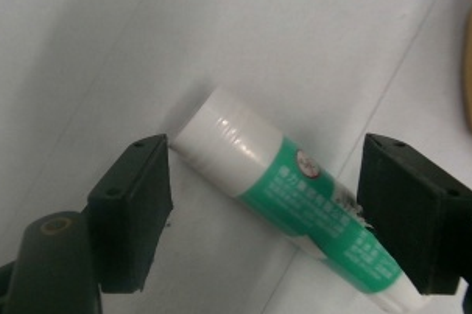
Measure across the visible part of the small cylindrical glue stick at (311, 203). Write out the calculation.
Real size ~ 2.3 cm
Opposite edges: (286, 236), (331, 178)
Size in the image = sqrt((331 - 286)**2 + (236 - 178)**2) = 73 px
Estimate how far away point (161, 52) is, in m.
0.114
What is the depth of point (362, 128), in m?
0.128
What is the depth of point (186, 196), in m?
0.118
